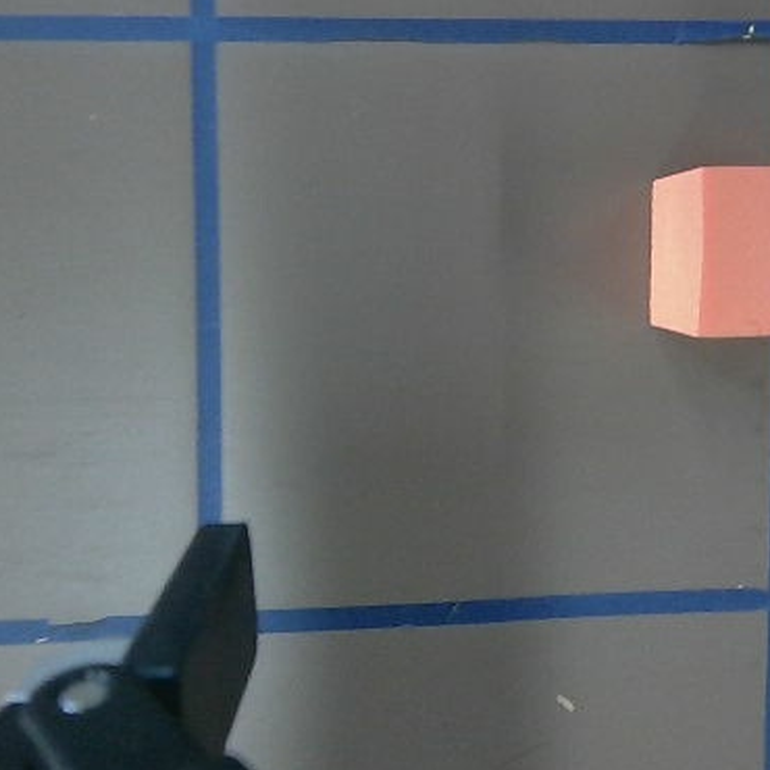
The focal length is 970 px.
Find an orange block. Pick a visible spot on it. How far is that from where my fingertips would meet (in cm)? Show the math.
Where the fingertips would meet: pixel (543, 545), depth: about 15.9 cm
Orange block: pixel (754, 244), depth: about 34.8 cm
Ahead = object depth - fingertip depth = 34.8 - 15.9 = 18.9 cm
Right of the fingertips: about 8.9 cm
Down from the fingertips: about -6.2 cm
Straight-line distance = sqrt(ahead^2 + right^2 + down^2) = sqrt(18.9^2 + 8.9^2 + (-6.2)^2) = 21.8 cm
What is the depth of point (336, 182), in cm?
39.5
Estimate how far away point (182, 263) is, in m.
0.391
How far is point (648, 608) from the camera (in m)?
0.416
